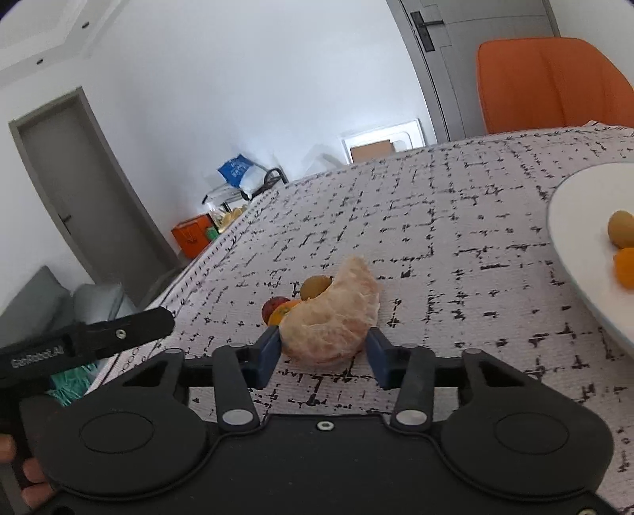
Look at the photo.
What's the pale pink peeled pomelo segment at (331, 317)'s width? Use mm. 39 mm
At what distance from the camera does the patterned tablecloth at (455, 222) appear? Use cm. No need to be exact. 23 cm
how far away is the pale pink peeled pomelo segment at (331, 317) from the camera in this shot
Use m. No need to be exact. 0.16 m
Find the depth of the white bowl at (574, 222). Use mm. 141 mm
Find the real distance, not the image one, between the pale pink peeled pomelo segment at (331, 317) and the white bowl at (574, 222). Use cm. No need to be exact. 17 cm
